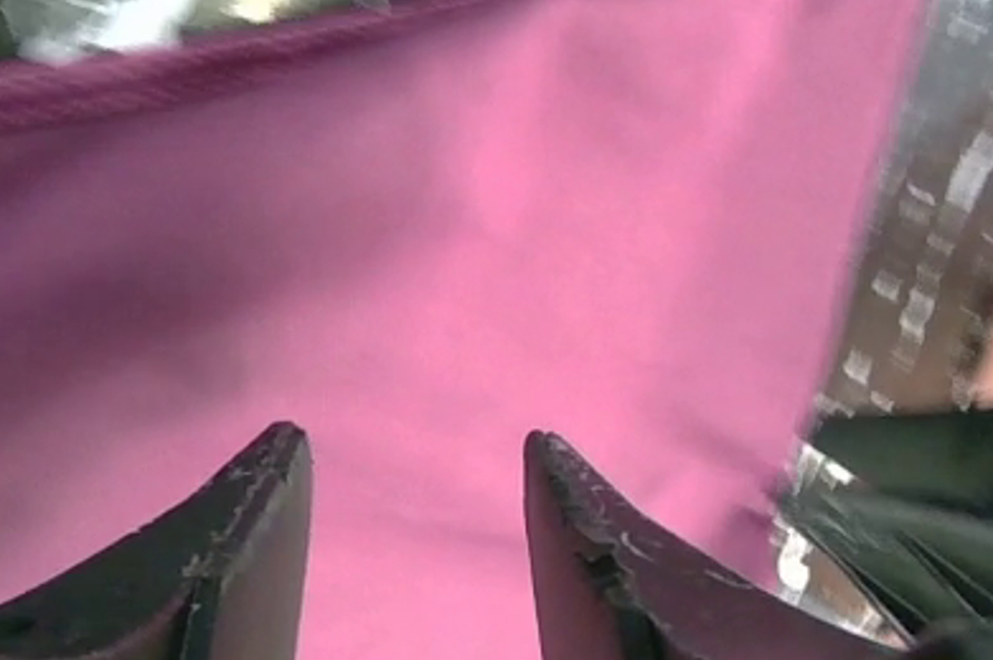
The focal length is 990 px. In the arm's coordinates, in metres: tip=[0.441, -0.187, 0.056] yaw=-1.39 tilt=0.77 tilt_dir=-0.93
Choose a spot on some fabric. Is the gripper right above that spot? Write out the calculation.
Fabric: pixel (435, 227)
Spot straight below the gripper: (276, 335)
Offset right in the picture ~ 0.036 m
Offset up in the picture ~ 0.010 m
Picture right, in the arm's axes = (cos(yaw), sin(yaw)) = (cos(-1.39), sin(-1.39)) = (0.180, -0.984)
Picture up, in the arm's axes = (-sin(yaw), cos(yaw)) = (0.984, 0.180)
Move = offset right * picture right + offset up * picture up = 0.036 * (0.180, -0.984) + 0.010 * (0.984, 0.180) = (0.016, -0.034) m
Target = tip + move = (0.441, -0.187) + (0.016, -0.034) = (0.457, -0.221) m
Length of the move = sqrt(0.016**2 + (-0.034)**2) = 0.038 m
Lined up (within 0.02 m)? 0.038 >= 0.02, so no
